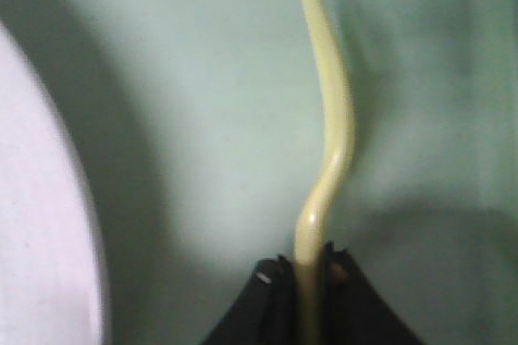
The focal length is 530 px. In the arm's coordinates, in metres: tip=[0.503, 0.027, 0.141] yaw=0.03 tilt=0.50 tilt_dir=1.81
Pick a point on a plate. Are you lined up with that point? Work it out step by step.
Plate: at (29, 328)
Where the gripper would land: (309, 298)
Offset right in the picture ≈ -0.072 m
Offset up in the picture ≈ -0.009 m
Picture right, in the arm's axes = (cos(yaw), sin(yaw)) = (cos(0.03), sin(0.03)) = (1.000, 0.030)
Picture up, in the arm's axes = (-sin(yaw), cos(yaw)) = (-0.030, 1.000)
Move = offset right * picture right + offset up * picture up = -0.072 * (1.000, 0.030) + (-0.009) * (-0.030, 1.000) = (-0.072, -0.011) m
New position = tip + move = (0.503, 0.027) + (-0.072, -0.011) = (0.431, 0.016) m
Length of the move = sqrt((-0.072)^2 + (-0.011)^2) = 0.073 m
Lined up (within 0.02 m)? 0.073 >= 0.02, so no
